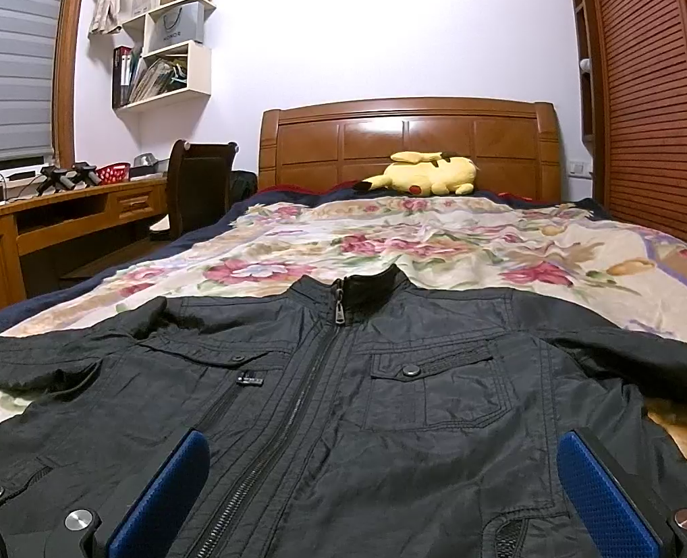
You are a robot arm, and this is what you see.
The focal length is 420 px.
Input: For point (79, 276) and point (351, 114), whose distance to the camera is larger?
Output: Point (351, 114).
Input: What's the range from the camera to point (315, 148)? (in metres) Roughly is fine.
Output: 2.0 meters.
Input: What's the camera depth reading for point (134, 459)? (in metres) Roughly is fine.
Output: 0.3 meters.
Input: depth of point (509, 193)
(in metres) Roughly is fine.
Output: 1.8 meters.
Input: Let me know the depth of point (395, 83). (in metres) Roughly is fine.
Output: 2.0 meters.
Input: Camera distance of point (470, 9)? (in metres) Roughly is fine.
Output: 1.8 meters.
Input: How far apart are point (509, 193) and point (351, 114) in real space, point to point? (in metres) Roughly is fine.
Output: 0.9 meters.
